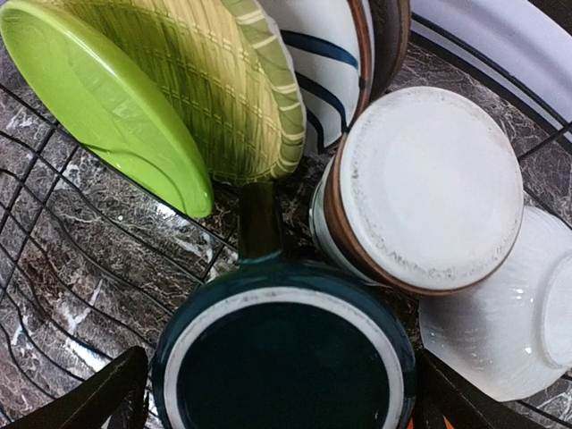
Question: Quick check: if the gripper pushes 1 centimetre straight ahead, do the fingertips go beyond the striped plate at 326,33? (Y/N)
Answer: N

Question: relative to the dark green mug at 284,344, is the striped plate at 326,33 down or up in the photo
Answer: up

Question: If the robot moves its gripper to the right, does the gripper move toward the striped plate at 326,33? (Y/N)
Answer: Y

